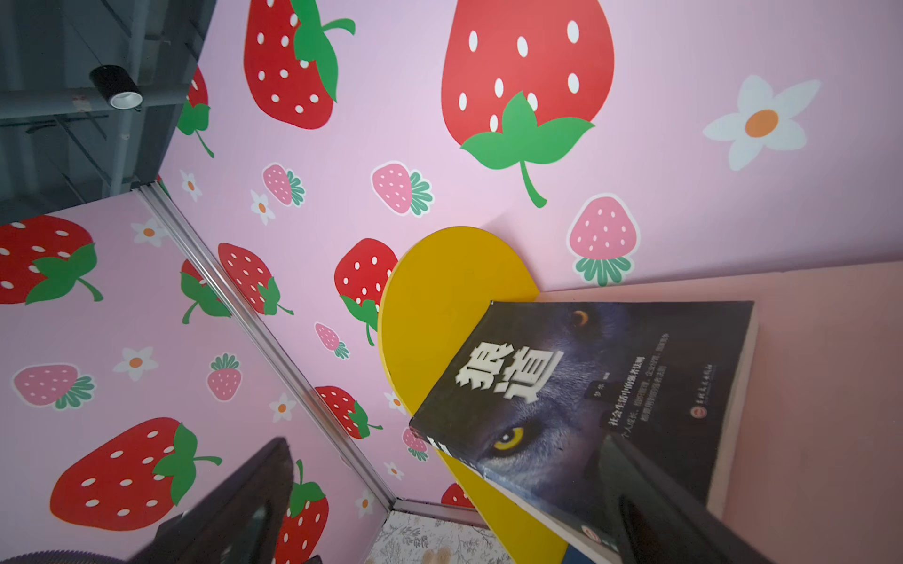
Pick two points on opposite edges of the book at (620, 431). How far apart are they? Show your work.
Physical span ≈ 20.2 cm
Endpoints: (416, 432), (738, 431)
Span in the image = √((738 − 416)² + (432 − 431)²) = 322 px
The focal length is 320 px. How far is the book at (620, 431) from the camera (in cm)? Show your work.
Distance = focal length × physical span / span in the image = 320 × 20.2 / 322 = 20.1 cm
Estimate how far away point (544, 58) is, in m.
0.292
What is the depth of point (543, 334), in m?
0.262
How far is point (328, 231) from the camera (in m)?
0.544
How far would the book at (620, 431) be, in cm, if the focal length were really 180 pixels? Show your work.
Distance = focal length × physical span / span in the image = 180 × 20.2 / 322 = 11.3 cm
